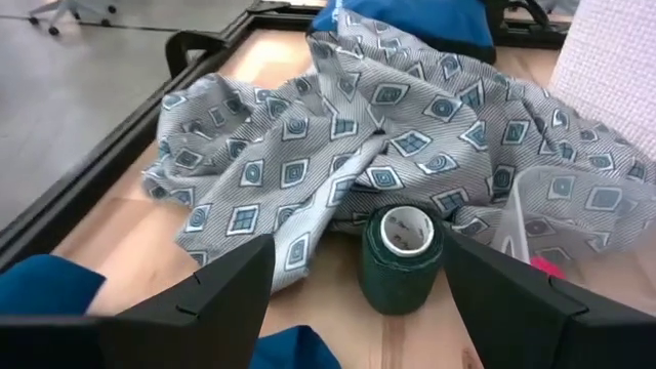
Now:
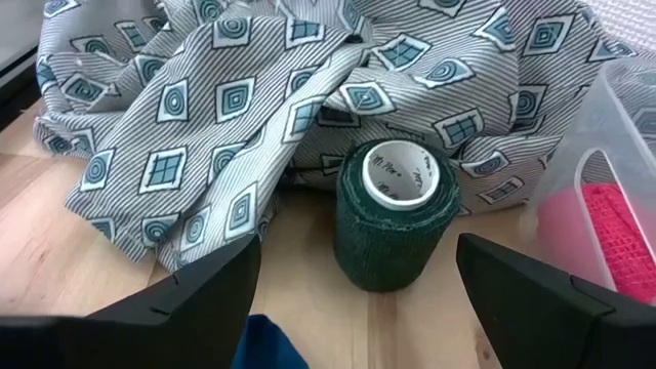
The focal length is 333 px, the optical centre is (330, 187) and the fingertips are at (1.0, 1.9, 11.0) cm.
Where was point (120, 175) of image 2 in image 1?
[214, 222]
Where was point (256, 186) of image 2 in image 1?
[308, 235]
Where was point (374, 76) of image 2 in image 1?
[390, 162]
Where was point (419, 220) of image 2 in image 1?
[418, 264]
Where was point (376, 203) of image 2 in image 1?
[389, 251]
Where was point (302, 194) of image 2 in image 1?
[338, 242]
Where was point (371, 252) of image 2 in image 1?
[385, 285]
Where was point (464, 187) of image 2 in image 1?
[456, 240]
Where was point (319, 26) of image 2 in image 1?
[353, 124]
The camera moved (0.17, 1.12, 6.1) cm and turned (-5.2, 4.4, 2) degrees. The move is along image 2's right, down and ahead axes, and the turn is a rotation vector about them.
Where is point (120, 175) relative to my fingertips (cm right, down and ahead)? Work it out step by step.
Match in image 1: (214, 222)
Lens distortion: small
Without the rotation = (214, 222) rotated by (5.2, -4.4, -2) degrees = (186, 197)
Disparity in x = 186 - 120 = 66 px
Pixels from centre = 186 - 330 = -144 px
Depth = (focal length · move right - pixels from centre · move ahead) / disparity = (333 · 0.17 - (-144) · 6.1) / 66 = (56.61 - (-878.4)) / 66 = 935.01 / 66 = 14.2 cm
Right of the camera = (x - centre x) · depth / focal length = (120 - 330) · 14.2 / 333 = -9.0 cm
Down from the camera = (y - centre y) · depth / focal length = (175 - 187) · 14.2 / 333 = -0.5 cm
Offset = (right, down, depth) - fingertips = (-9.0, -0.5, 14.2) - (1.0, 1.9, 11.0) = (-10.0, -2.4, 3.2) cm
Between the fingers? no
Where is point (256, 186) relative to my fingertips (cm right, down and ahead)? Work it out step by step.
Match in image 1: (308, 235)
Lens distortion: small
Without the rotation = (308, 235) rotated by (5.2, -4.4, -2) degrees = (284, 206)
Disparity in x = 284 - 256 = 28 px
Pixels from centre = 284 - 330 = -46 px
Depth = (focal length · move right - pixels from centre · move ahead) / disparity = (333 · 0.17 - (-46) · 6.1) / 28 = (56.61 - (-280.6)) / 28 = 337.21 / 28 = 12.0 cm
Right of the camera = (x - centre x) · depth / focal length = (256 - 330) · 12.0 / 333 = -2.7 cm
Down from the camera = (y - centre y) · depth / focal length = (186 - 187) · 12.0 / 333 = 0.0 cm
Offset = (right, down, depth) - fingertips = (-2.7, 0.0, 12.0) - (1.0, 1.9, 11.0) = (-3.7, -1.9, 1.0) cm
Between the fingers? no
